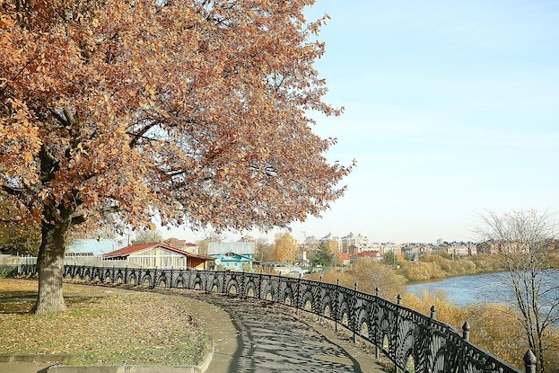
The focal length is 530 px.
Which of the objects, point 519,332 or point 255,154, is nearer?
point 255,154

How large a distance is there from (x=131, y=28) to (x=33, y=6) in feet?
8.92

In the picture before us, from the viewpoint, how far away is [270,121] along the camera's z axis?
13.6 meters

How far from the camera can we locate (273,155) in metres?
13.8

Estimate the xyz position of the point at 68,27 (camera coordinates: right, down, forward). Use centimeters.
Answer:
(-447, -337, 1123)

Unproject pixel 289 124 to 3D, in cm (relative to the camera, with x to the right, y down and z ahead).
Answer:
(27, -170, 1455)

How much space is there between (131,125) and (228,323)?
6.25m

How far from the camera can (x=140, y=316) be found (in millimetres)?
15582

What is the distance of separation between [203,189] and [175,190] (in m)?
1.07

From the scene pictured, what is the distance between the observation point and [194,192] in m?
13.4

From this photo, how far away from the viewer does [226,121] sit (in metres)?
12.1

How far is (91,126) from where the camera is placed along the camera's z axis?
12.0 m

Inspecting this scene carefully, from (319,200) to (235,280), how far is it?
10366 mm

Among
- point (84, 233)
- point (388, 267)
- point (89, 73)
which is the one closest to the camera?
point (89, 73)

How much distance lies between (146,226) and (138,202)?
1.02m

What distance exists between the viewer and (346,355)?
34.9ft

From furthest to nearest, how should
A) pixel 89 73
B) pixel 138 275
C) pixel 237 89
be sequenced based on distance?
pixel 138 275, pixel 237 89, pixel 89 73

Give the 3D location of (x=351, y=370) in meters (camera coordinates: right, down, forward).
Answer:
(1.26, 3.23, 9.30)

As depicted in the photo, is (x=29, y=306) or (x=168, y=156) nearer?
(x=168, y=156)

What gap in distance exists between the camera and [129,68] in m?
11.0

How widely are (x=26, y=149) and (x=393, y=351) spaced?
7785 millimetres

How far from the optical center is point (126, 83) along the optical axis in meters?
11.2

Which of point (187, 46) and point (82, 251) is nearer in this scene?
point (187, 46)
